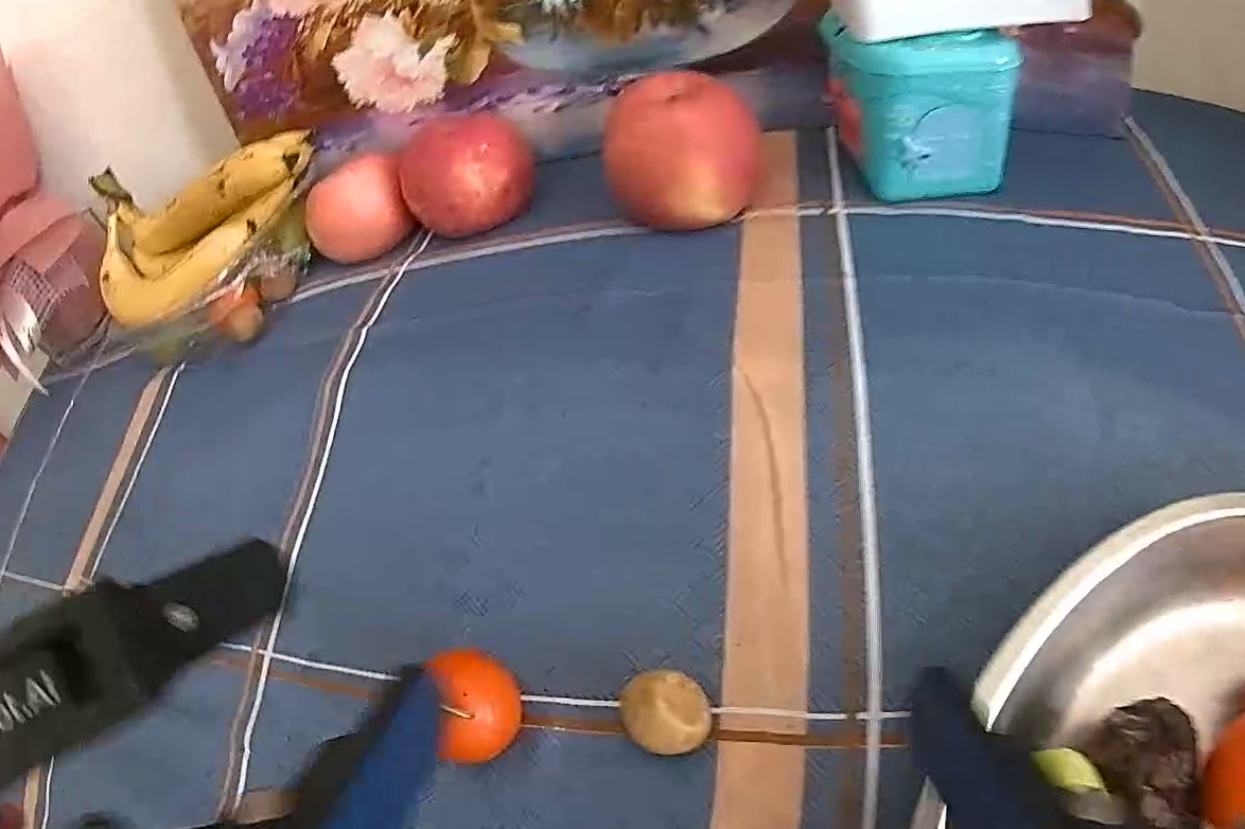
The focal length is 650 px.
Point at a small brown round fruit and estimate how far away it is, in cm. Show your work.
Location: (664, 707)
Opposite edges: (622, 719), (710, 705)
Span in pixels = sqrt((710 - 622)^2 + (719 - 705)^2) = 89 px
Real span ≈ 2.4 cm
Distance = focal length * real span / span in pixels = 650 * 2.4 / 89 = 17.5 cm
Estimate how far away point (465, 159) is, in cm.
28.7
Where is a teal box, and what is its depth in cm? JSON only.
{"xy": [924, 109], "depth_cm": 22.3}
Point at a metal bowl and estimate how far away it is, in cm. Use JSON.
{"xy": [1182, 607], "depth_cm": 15.2}
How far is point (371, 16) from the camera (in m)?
0.274
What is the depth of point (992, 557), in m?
0.181
